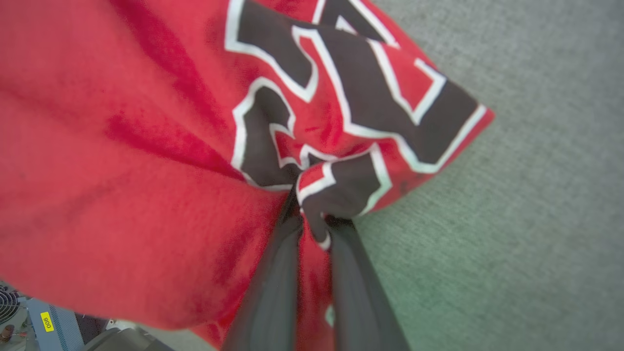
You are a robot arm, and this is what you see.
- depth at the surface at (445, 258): 9 cm
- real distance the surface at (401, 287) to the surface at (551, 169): 7 cm
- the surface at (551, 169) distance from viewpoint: 8 cm
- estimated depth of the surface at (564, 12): 7 cm
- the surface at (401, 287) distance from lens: 9 cm
